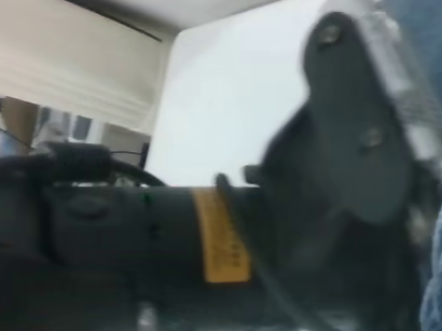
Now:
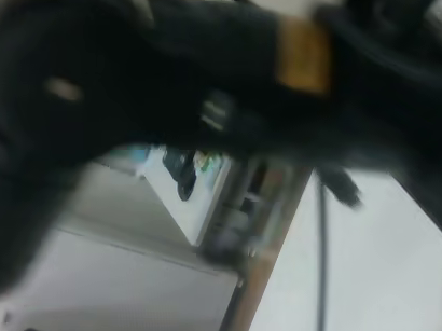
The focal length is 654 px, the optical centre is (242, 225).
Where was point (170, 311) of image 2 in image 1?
out of view
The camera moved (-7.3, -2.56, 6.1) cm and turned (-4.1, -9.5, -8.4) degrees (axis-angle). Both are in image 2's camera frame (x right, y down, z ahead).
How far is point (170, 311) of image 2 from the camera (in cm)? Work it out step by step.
Same point in image 1: out of view, so can't triangulate
Depth ≈ 321.6 cm
